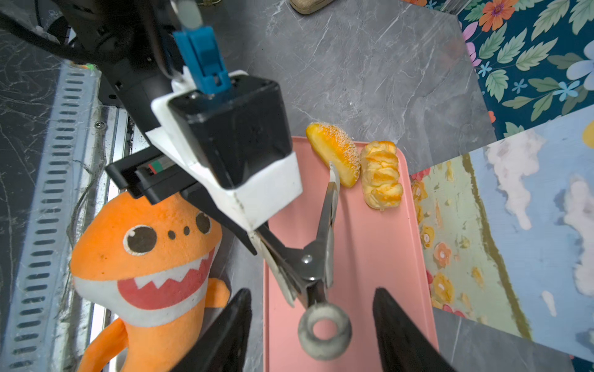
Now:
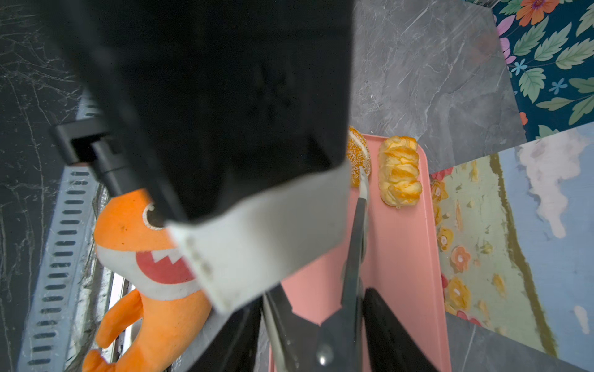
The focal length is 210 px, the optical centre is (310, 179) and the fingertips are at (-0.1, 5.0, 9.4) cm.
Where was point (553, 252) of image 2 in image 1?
[521, 243]
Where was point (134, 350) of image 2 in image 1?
out of view
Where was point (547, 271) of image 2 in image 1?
[518, 261]
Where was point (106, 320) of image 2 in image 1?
[87, 354]
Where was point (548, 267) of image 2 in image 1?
[519, 257]
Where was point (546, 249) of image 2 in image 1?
[515, 240]
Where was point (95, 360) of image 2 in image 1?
out of view
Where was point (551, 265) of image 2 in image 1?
[521, 255]
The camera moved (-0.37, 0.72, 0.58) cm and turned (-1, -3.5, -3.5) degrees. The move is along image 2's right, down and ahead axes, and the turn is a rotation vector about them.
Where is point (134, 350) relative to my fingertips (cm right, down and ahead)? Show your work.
Match in image 1: out of view, so can't triangulate
Depth ≈ 20.5 cm
Right of the camera ≈ -17.4 cm
Down from the camera ≈ 15.7 cm
From the fingertips = (right, down, depth) - fingertips = (-17.4, 15.7, 20.5) - (-0.1, 5.0, 9.4) = (-17.3, 10.7, 11.1) cm
Would the fingertips close on that exact spot? no
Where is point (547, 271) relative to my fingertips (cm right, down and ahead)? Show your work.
Match in image 1: (518, 261)
Lens distortion: small
With the camera's turn undone = (518, 261) rotated by (1, 3.5, 3.5) degrees = (538, 276)
Shift in x = 538 - 547 = -9 px, too small to triangulate
Depth ≈ 21.0 cm
Right of the camera ≈ 23.9 cm
Down from the camera ≈ 8.7 cm
From the fingertips = (right, down, depth) - fingertips = (23.9, 8.7, 21.0) - (-0.1, 5.0, 9.4) = (24.0, 3.7, 11.6) cm
Would the fingertips close on that exact spot? no
